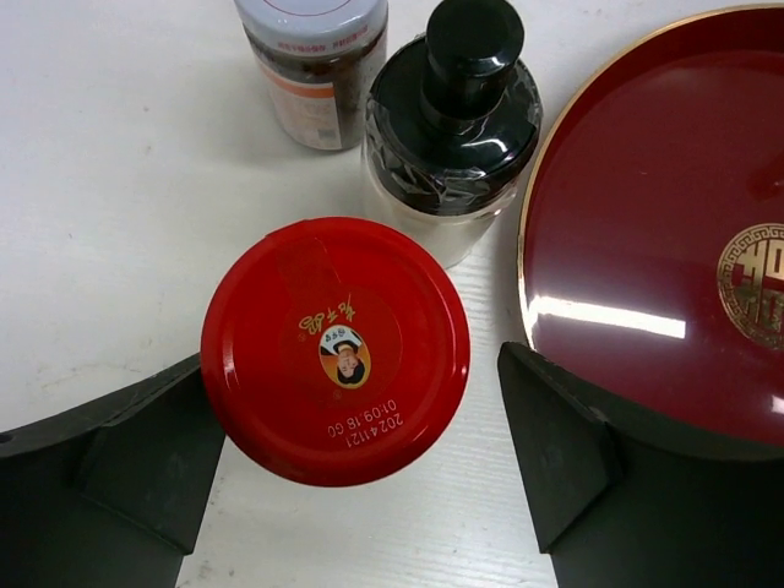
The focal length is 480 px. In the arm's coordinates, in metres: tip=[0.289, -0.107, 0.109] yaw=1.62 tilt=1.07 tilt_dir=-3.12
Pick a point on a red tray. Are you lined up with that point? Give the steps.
Red tray: at (637, 184)
Spot straight below the gripper: (367, 353)
Error right in the image ~ 0.151 m
Error up in the image ~ 0.102 m
Image right, in the arm's axes = (cos(yaw), sin(yaw)) = (cos(1.62), sin(1.62)) = (-0.049, 0.999)
Image up, in the arm's axes = (-sin(yaw), cos(yaw)) = (-0.999, -0.049)
Move = error right * image right + error up * image up = 0.151 * (-0.049, 0.999) + 0.102 * (-0.999, -0.049) = (-0.109, 0.146) m
Target = tip + move = (0.289, -0.107) + (-0.109, 0.146) = (0.180, 0.039) m
Length of the move = sqrt((-0.109)**2 + 0.146**2) = 0.182 m
Lined up (within 0.02 m)? 0.182 >= 0.02, so no
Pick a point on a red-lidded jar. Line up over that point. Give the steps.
Red-lidded jar: at (333, 349)
Spot straight below the gripper: (367, 353)
Error right in the image ~ -0.009 m
Error up in the image ~ -0.002 m
Image right, in the arm's axes = (cos(yaw), sin(yaw)) = (cos(1.62), sin(1.62)) = (-0.049, 0.999)
Image up, in the arm's axes = (-sin(yaw), cos(yaw)) = (-0.999, -0.049)
Move = error right * image right + error up * image up = -0.009 * (-0.049, 0.999) + (-0.002) * (-0.999, -0.049) = (0.002, -0.009) m
Target = tip + move = (0.289, -0.107) + (0.002, -0.009) = (0.291, -0.116) m
Length of the move = sqrt(0.002**2 + (-0.009)**2) = 0.009 m
Lined up before moving (within 0.02 m)? 0.009 < 0.02, so yes
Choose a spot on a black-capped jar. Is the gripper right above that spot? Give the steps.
Black-capped jar: at (453, 116)
Spot straight below the gripper: (367, 353)
Error right in the image ~ 0.024 m
Error up in the image ~ 0.066 m
Image right, in the arm's axes = (cos(yaw), sin(yaw)) = (cos(1.62), sin(1.62)) = (-0.049, 0.999)
Image up, in the arm's axes = (-sin(yaw), cos(yaw)) = (-0.999, -0.049)
Move = error right * image right + error up * image up = 0.024 * (-0.049, 0.999) + 0.066 * (-0.999, -0.049) = (-0.067, 0.021) m
Target = tip + move = (0.289, -0.107) + (-0.067, 0.021) = (0.222, -0.086) m
Length of the move = sqrt((-0.067)**2 + 0.021**2) = 0.070 m
Lined up (within 0.02 m)? 0.070 >= 0.02, so no
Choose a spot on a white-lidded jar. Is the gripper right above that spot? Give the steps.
White-lidded jar: at (312, 55)
Spot straight below the gripper: (367, 353)
Error right in the image ~ -0.021 m
Error up in the image ~ 0.114 m
Image right, in the arm's axes = (cos(yaw), sin(yaw)) = (cos(1.62), sin(1.62)) = (-0.049, 0.999)
Image up, in the arm's axes = (-sin(yaw), cos(yaw)) = (-0.999, -0.049)
Move = error right * image right + error up * image up = -0.021 * (-0.049, 0.999) + 0.114 * (-0.999, -0.049) = (-0.113, -0.027) m
Target = tip + move = (0.289, -0.107) + (-0.113, -0.027) = (0.176, -0.134) m
Length of the move = sqrt((-0.113)**2 + (-0.027)**2) = 0.116 m
Lined up (within 0.02 m)? 0.116 >= 0.02, so no
